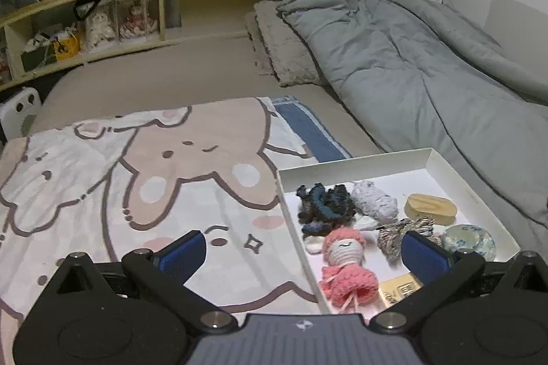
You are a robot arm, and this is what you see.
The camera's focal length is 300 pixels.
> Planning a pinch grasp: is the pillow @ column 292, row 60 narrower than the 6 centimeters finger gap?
nope
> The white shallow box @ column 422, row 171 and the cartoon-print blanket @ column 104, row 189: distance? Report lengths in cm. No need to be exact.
60 centimeters
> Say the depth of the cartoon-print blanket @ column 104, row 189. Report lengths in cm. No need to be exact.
43 centimeters
